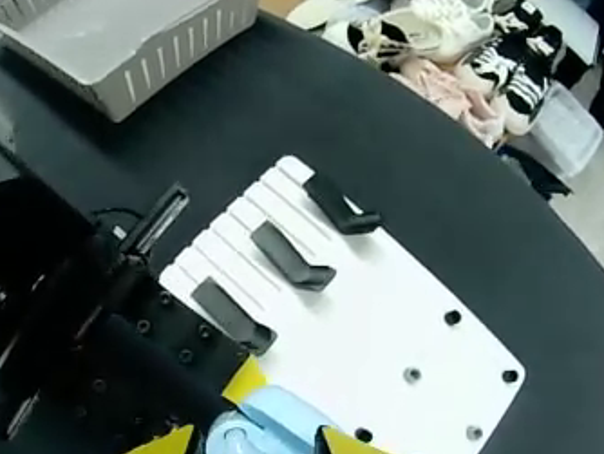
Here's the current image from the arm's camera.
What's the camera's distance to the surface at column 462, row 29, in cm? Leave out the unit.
76.0

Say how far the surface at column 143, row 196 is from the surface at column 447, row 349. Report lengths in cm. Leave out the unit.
29.2

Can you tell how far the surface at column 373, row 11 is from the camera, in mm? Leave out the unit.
770

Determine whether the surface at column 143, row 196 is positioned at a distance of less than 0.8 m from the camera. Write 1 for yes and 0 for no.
1

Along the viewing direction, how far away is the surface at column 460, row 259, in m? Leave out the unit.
0.331

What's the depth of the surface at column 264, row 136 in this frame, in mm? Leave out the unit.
355

